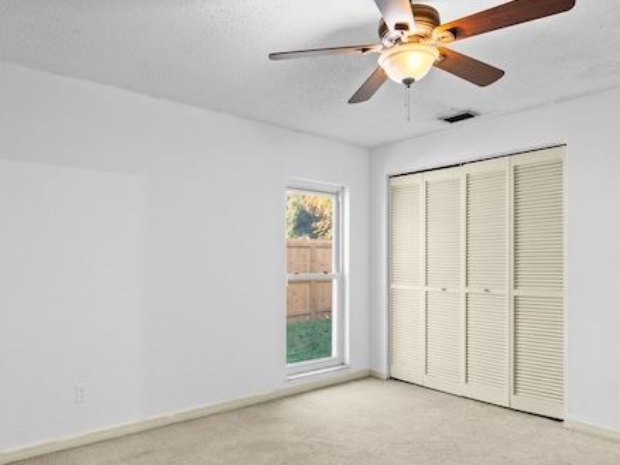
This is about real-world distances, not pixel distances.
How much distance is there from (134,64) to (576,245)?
3.25 m

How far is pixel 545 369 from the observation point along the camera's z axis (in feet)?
12.5

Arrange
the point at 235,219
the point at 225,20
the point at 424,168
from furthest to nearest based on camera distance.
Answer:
1. the point at 424,168
2. the point at 235,219
3. the point at 225,20

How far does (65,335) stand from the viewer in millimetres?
3060

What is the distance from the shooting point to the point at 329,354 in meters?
4.92

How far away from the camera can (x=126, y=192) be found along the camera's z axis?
11.1 feet

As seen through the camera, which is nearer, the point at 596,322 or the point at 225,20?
the point at 225,20

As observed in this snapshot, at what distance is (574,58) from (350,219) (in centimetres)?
246

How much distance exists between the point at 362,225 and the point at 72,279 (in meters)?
2.90

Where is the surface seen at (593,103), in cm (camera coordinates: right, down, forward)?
(199, -90, 356)

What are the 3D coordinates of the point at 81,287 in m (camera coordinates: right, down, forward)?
(-1.51, 0.36, 3.14)

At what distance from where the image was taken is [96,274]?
3208 millimetres

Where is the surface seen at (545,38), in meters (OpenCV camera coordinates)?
(1.26, -1.04, 2.70)

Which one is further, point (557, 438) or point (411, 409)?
point (411, 409)

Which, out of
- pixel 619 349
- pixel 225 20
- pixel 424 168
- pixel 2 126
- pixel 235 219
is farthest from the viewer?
pixel 424 168

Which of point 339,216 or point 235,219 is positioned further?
point 339,216

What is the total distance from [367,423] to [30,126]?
3.07m

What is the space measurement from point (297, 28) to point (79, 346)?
2.38 metres

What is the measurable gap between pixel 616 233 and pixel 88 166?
3584mm

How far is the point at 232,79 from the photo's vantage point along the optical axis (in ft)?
10.5

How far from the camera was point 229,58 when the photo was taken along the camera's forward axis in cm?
287

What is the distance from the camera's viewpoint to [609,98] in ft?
11.4

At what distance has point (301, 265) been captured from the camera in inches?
183
